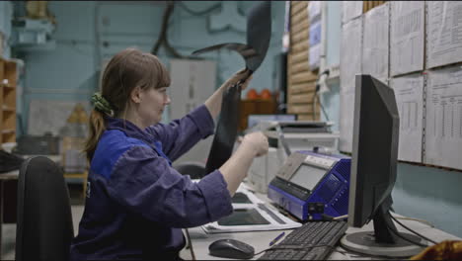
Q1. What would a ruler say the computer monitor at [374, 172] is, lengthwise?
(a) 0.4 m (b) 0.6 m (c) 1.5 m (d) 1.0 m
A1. (a)

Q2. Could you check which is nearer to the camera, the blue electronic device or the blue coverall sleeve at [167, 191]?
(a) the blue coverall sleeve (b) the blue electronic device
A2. (a)

